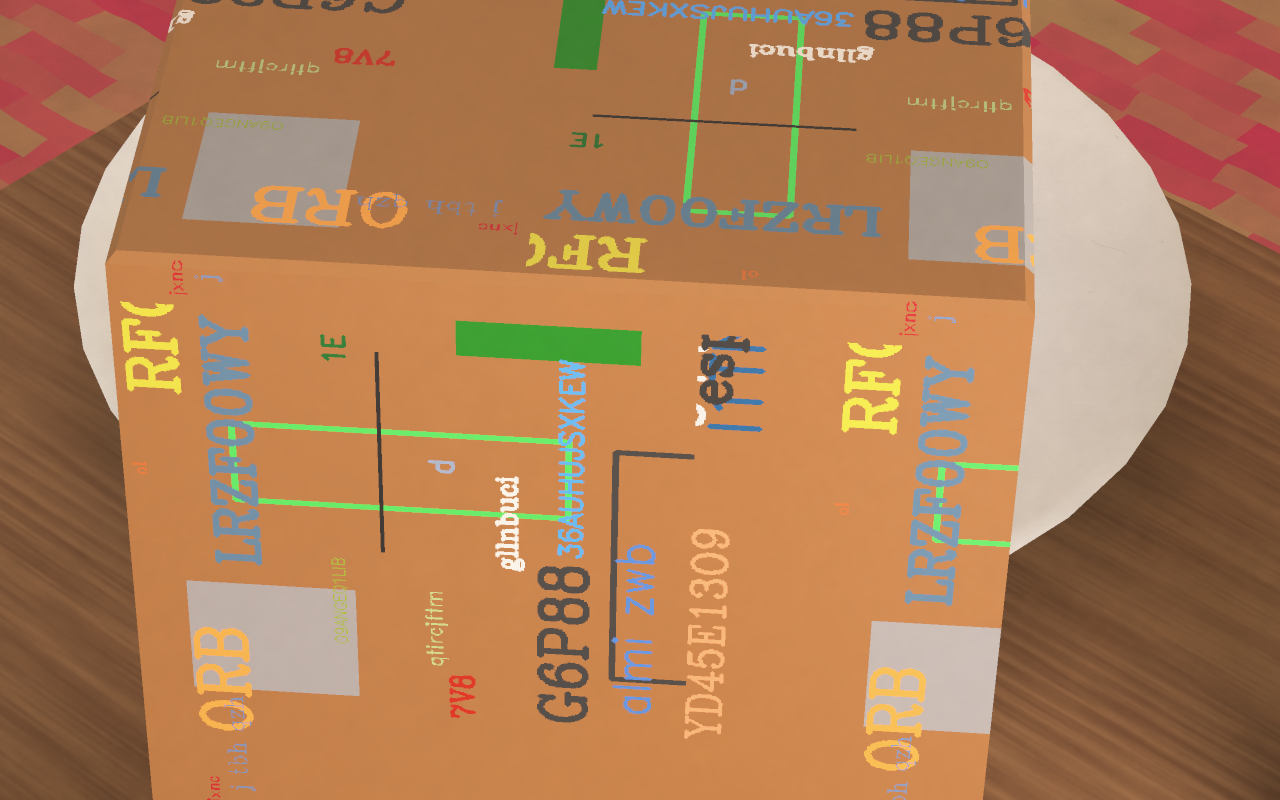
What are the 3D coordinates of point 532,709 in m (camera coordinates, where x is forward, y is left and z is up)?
(0.340, 0.009, -0.027)

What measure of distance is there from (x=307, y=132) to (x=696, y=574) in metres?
0.05

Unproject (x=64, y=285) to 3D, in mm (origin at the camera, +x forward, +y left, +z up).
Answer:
(686, 100, 20)

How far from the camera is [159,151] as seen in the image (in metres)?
0.32

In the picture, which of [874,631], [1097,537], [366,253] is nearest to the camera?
[366,253]

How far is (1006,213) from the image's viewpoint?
0.32m

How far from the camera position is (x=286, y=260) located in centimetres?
31.0

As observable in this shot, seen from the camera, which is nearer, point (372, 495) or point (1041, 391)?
point (372, 495)

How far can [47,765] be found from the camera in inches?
23.56

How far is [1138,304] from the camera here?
25.94 inches

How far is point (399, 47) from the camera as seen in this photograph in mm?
332

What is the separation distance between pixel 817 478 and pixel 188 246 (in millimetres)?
54

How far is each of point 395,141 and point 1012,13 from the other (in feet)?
0.18

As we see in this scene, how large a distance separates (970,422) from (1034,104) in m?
0.39

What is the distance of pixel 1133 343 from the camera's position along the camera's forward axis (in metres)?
0.65

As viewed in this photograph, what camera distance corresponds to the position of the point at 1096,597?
2.070ft

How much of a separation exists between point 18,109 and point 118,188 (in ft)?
3.87

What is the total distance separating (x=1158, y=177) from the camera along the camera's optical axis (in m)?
1.81

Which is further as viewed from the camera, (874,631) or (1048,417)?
(1048,417)

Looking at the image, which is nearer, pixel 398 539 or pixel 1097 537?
pixel 398 539

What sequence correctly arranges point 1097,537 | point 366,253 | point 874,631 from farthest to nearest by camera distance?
point 1097,537
point 874,631
point 366,253

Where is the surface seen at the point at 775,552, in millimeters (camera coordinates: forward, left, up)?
(326, -11, -13)

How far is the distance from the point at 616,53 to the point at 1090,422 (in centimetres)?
31.6
